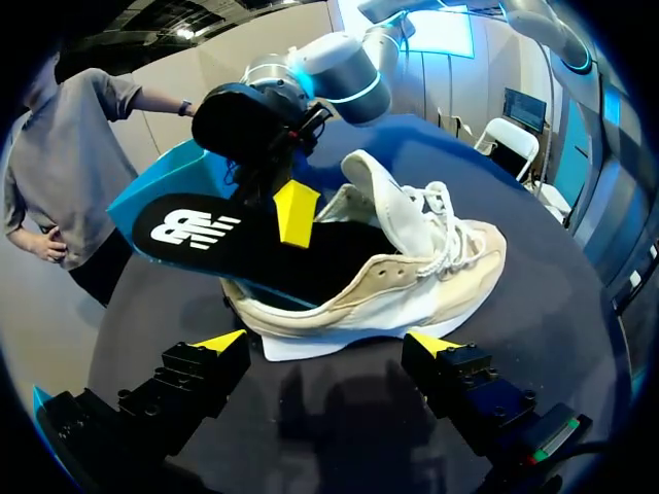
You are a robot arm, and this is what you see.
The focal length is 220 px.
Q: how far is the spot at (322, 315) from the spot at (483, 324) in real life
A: approximately 7 inches
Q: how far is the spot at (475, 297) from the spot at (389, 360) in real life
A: approximately 4 inches
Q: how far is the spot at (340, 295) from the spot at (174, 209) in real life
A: approximately 5 inches
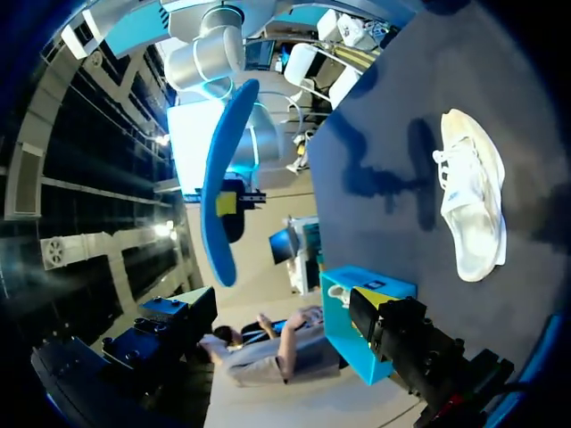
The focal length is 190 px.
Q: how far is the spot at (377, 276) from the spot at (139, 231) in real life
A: approximately 193 inches
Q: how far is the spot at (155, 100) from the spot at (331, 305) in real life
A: approximately 232 inches
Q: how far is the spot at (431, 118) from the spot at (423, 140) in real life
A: approximately 2 inches
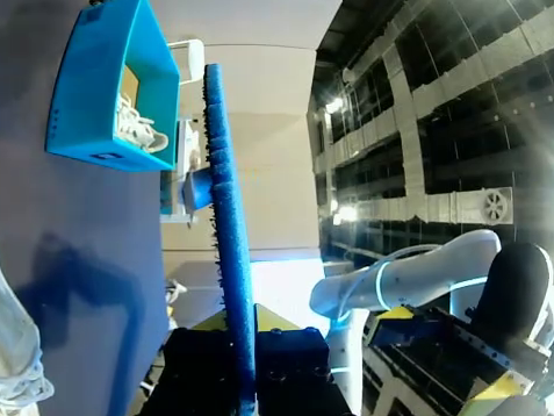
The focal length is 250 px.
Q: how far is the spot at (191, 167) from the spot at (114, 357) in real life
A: approximately 61 inches
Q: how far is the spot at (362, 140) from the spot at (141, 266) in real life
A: approximately 203 inches
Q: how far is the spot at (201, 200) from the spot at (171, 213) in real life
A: approximately 15 inches
